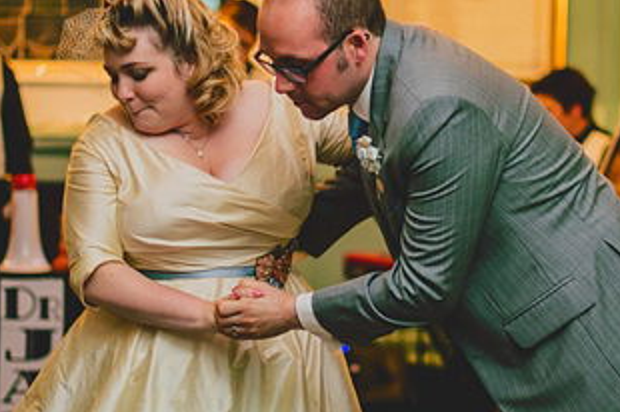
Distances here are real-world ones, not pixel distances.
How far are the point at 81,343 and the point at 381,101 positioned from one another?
2.61 ft

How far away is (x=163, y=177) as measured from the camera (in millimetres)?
2336

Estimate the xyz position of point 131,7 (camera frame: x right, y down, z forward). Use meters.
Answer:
(-0.33, -0.36, 2.28)

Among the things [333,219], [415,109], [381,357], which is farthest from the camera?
[381,357]

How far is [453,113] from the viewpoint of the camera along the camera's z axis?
2014 mm

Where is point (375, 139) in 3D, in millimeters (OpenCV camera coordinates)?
(112, -116, 2188)

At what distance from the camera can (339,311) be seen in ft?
7.18

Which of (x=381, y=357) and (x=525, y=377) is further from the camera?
(x=381, y=357)

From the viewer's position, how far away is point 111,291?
2.30 m

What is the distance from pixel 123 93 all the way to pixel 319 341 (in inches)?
24.1

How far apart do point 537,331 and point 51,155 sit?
3.90m

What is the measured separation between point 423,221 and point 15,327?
249 centimetres

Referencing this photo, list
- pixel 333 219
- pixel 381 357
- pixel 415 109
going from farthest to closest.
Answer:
1. pixel 381 357
2. pixel 333 219
3. pixel 415 109

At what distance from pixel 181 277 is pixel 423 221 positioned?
547 millimetres

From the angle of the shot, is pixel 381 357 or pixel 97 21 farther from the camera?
pixel 381 357

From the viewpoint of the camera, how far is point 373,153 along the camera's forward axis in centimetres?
218

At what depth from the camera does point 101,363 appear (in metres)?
2.42

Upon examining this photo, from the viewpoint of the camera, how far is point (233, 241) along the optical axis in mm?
2389

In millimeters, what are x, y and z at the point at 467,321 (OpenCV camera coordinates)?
(276, 202, 2242)

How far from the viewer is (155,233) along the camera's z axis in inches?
92.5

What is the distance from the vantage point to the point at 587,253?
2.15m

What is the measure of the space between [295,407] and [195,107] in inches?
23.3

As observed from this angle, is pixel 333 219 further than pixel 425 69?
Yes
